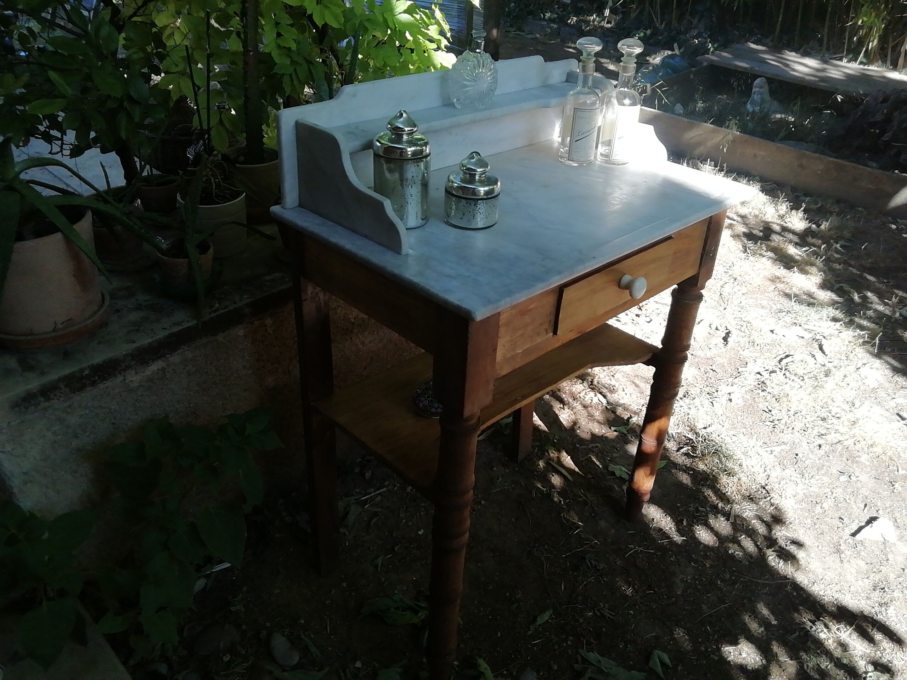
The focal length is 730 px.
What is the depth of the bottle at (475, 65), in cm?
125.4
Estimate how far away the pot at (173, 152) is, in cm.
192.8
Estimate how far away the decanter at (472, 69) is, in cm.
125.4
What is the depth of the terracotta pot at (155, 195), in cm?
171.4
